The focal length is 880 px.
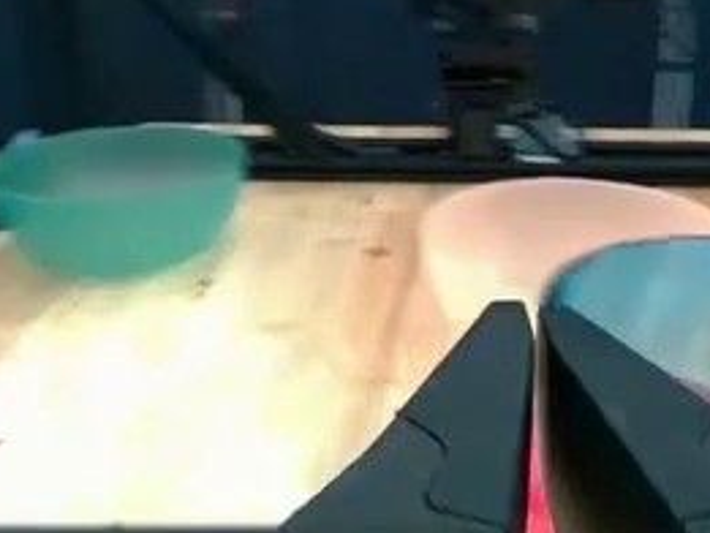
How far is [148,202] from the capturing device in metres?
0.57

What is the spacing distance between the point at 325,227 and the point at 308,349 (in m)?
0.19

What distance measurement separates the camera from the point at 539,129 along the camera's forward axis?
0.76 m

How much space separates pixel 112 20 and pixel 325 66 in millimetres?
583

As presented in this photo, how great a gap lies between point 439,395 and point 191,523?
322mm

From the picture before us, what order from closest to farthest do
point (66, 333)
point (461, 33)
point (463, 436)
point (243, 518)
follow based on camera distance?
point (463, 436), point (243, 518), point (66, 333), point (461, 33)

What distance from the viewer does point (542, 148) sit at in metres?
0.75

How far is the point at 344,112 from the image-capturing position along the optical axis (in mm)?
1411

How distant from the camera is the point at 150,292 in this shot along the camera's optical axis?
0.58 meters

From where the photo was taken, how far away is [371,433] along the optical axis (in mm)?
422

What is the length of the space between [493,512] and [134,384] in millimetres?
432

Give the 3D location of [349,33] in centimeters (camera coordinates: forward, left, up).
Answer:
(135.1, 0.6, 36.0)

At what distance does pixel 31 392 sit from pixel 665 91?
3.717 ft

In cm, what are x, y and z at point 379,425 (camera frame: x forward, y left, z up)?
(42.6, -1.3, -7.5)

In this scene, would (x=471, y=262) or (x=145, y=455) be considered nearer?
(x=145, y=455)

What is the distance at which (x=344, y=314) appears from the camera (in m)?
0.54

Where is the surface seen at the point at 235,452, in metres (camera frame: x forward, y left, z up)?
(0.415, 0.053, -0.083)

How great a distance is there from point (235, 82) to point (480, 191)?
26.5cm

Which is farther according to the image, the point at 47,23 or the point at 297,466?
the point at 47,23

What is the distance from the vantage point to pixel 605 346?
0.293 ft

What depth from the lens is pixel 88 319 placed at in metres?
0.54

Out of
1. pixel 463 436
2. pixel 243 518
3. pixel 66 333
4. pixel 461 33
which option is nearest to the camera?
pixel 463 436

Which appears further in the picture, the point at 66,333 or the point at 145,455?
the point at 66,333
